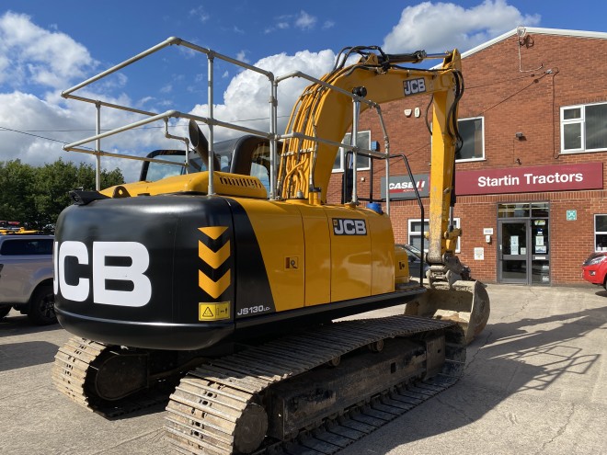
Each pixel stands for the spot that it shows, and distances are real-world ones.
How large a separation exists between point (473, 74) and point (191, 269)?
15.5 meters

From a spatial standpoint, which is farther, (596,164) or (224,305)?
(596,164)

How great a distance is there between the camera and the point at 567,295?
1299 centimetres

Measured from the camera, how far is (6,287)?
8.77 m

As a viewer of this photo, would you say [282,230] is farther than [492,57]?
No

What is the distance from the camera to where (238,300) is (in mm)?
3414

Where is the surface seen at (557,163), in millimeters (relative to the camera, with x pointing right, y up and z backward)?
(7699, 1949, -14898)

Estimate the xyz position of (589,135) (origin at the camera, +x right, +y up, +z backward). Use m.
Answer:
(8.50, 2.74, -14.65)

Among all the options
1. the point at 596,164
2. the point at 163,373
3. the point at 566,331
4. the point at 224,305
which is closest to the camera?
the point at 224,305

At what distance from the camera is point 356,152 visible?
15.2 feet

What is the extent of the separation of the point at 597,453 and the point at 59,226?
15.5 feet

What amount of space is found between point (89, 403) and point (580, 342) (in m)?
7.08

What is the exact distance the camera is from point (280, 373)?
3482 mm

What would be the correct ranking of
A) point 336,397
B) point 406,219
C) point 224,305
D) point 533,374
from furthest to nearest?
point 406,219 → point 533,374 → point 336,397 → point 224,305

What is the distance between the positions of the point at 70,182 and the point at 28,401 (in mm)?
33239

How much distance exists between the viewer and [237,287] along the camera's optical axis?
11.2 feet

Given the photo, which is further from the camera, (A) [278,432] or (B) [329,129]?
(B) [329,129]

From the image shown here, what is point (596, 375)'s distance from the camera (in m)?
5.97

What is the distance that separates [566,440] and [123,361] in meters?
3.98

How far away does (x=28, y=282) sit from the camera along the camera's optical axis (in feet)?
29.5

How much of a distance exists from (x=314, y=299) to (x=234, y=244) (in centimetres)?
95

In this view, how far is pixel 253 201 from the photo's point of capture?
369 centimetres

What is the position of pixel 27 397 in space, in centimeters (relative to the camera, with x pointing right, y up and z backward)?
(-293, -180, -522)
